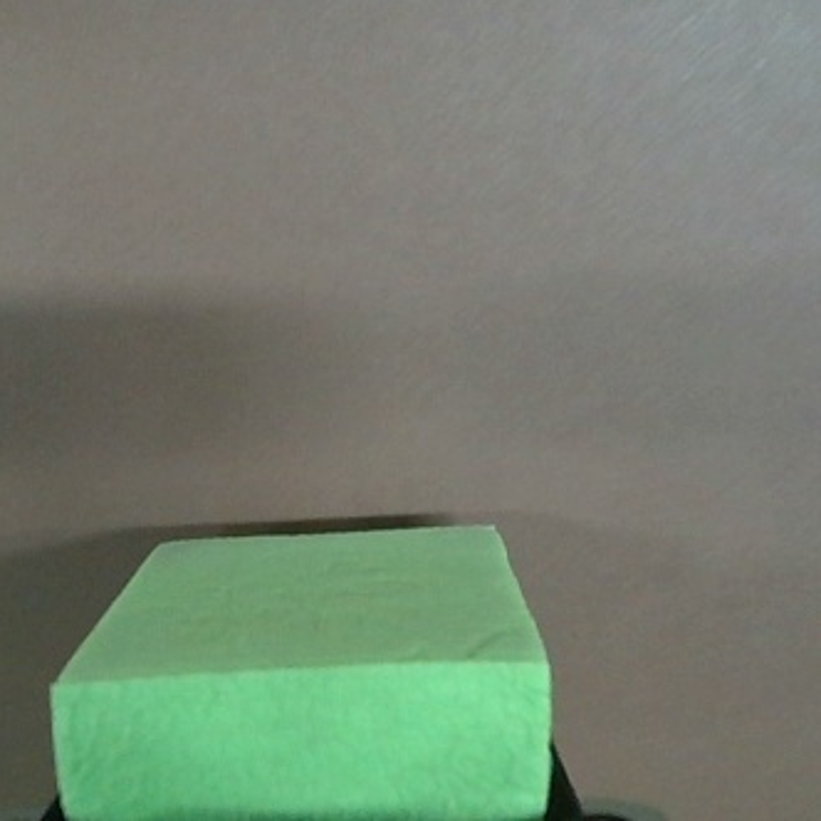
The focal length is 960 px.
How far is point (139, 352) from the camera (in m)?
0.19
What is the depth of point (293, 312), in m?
0.18
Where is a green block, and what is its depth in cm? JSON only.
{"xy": [302, 723], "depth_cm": 11.2}
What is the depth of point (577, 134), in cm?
17.9
